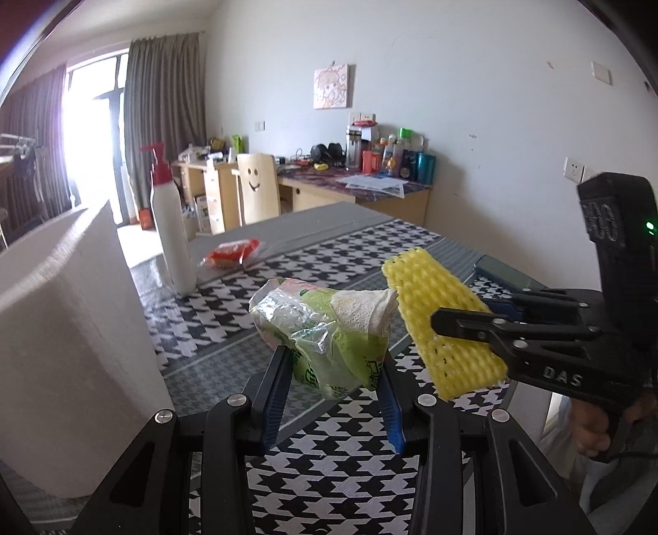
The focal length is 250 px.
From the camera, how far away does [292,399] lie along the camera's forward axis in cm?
19.2

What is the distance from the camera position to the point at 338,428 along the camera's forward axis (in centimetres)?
17.2

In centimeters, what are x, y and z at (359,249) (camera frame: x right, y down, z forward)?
(4.8, -6.4, 42.6)

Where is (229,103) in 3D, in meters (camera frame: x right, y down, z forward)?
(-1.106, -2.006, 2.067)

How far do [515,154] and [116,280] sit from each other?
4.033ft

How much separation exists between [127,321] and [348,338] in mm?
150

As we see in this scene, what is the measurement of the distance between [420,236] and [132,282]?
0.49 meters

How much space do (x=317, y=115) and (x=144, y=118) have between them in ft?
8.63

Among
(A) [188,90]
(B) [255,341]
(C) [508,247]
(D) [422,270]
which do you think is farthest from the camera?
(A) [188,90]

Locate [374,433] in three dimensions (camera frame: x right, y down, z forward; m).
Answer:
(0.034, 0.112, 0.169)

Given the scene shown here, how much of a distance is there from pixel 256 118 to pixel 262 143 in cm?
27.3

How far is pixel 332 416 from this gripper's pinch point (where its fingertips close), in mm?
84

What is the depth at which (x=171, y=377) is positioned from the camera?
0.19 meters

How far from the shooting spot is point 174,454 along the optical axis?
52 millimetres

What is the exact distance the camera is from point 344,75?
1091mm

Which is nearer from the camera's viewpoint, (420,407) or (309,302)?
(420,407)

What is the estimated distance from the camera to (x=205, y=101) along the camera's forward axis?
2.48m

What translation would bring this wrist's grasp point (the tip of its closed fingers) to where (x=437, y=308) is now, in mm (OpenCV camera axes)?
(71, -20, 28)

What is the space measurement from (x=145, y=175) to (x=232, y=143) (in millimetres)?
1422

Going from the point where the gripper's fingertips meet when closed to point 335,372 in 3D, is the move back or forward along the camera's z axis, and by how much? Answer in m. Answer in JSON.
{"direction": "back", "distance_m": 0.037}

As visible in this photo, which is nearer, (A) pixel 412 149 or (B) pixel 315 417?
(B) pixel 315 417

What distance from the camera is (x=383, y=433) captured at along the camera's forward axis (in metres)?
0.17

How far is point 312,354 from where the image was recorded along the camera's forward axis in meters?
0.10

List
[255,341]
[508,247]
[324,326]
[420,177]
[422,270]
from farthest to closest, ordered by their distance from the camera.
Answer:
1. [420,177]
2. [508,247]
3. [255,341]
4. [422,270]
5. [324,326]

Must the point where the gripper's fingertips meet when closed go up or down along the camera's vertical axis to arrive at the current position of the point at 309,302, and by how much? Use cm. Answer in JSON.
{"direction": "up", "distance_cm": 2.8}

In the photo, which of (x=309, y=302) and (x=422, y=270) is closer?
(x=309, y=302)

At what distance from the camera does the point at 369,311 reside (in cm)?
9.8
